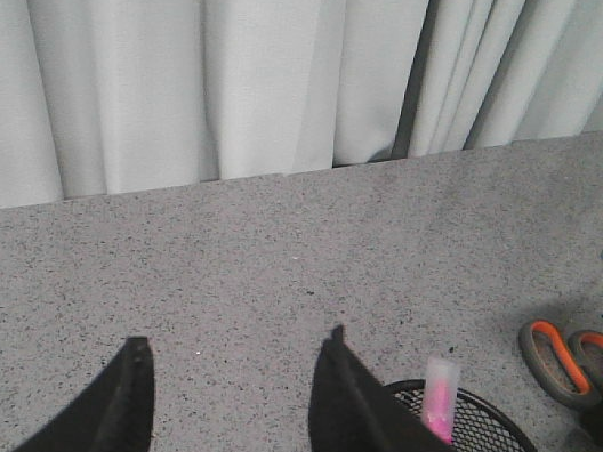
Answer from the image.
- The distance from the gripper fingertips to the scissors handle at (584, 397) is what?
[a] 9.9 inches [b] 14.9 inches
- [b] 14.9 inches
